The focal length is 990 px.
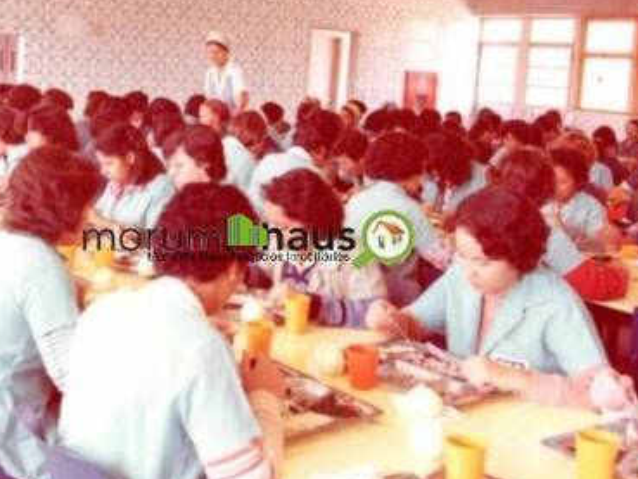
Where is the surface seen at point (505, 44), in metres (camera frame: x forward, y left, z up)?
(11.09, -2.05, 2.15)

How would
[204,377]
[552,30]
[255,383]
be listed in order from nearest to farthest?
1. [204,377]
2. [255,383]
3. [552,30]

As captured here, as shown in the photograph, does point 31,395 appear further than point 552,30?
No

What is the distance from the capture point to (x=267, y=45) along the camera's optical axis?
9471 millimetres

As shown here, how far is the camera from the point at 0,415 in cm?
193

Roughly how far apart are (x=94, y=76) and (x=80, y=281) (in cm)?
594

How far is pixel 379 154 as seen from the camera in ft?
11.2

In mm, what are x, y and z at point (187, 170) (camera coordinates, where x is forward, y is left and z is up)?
(3613, 483, 254)

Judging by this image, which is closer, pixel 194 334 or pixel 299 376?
pixel 194 334

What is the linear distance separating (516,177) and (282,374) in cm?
152

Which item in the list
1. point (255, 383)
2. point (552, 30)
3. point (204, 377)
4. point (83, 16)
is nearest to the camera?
point (204, 377)

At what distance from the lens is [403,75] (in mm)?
10762

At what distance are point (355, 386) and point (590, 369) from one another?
1.70ft

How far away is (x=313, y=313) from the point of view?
2.47m

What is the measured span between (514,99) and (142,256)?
8.53m

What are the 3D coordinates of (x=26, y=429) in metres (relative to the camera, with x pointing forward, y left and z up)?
(1.90, 0.57, -0.37)

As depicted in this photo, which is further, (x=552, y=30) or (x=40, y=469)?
(x=552, y=30)

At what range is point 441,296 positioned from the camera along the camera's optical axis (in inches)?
99.2

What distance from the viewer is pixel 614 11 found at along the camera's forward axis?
9.96m

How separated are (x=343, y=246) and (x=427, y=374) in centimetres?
84

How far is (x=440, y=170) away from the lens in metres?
4.27

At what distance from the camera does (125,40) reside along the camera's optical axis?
8.50m

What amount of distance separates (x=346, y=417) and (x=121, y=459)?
454 millimetres
